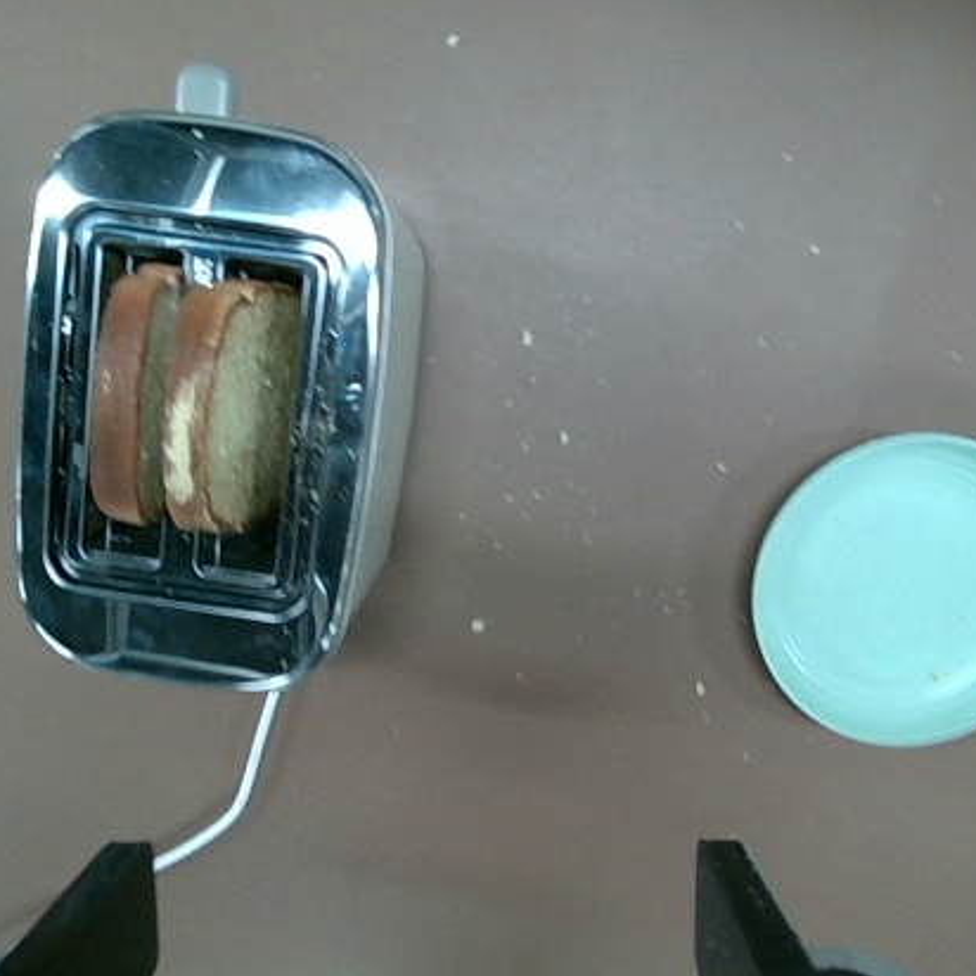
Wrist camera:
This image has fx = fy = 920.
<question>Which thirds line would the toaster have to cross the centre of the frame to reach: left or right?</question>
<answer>right</answer>
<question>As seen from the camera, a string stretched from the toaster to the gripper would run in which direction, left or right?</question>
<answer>right</answer>
